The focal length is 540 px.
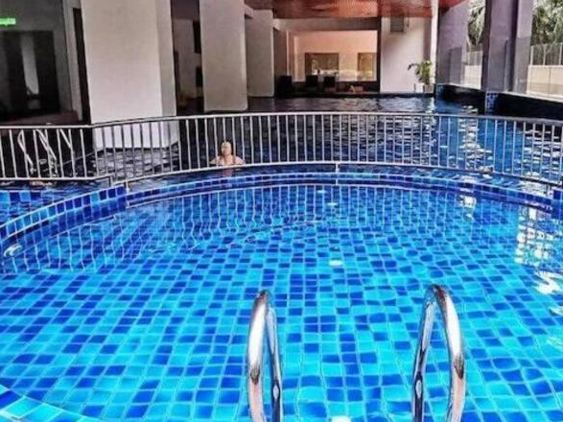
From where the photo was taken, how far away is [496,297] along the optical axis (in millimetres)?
3163

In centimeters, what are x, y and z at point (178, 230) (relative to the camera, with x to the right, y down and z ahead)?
(-85, 16, 460)

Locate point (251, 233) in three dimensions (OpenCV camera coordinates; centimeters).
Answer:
(-23, 18, 446)

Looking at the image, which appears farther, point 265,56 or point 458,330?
point 265,56

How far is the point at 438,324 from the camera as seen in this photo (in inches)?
119

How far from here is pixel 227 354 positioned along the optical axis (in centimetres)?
270

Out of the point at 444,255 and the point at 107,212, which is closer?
the point at 444,255

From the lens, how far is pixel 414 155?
7.28m

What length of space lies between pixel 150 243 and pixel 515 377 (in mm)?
2883

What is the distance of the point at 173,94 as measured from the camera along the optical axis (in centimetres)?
786

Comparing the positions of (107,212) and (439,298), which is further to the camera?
(107,212)

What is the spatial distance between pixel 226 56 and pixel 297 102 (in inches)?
184

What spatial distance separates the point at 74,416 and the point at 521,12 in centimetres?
1356

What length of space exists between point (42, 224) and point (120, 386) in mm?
2610

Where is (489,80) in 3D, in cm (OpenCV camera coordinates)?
(545, -342, 1347)

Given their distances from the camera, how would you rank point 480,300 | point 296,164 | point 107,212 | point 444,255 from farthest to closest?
point 296,164 > point 107,212 > point 444,255 > point 480,300

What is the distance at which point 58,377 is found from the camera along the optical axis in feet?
8.51

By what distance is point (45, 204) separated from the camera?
15.7 feet

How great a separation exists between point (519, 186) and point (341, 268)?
8.03 feet

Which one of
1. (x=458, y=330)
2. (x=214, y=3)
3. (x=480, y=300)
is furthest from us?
(x=214, y=3)

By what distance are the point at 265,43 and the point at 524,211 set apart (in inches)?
662

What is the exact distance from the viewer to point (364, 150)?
7689 millimetres

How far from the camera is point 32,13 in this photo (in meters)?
10.9
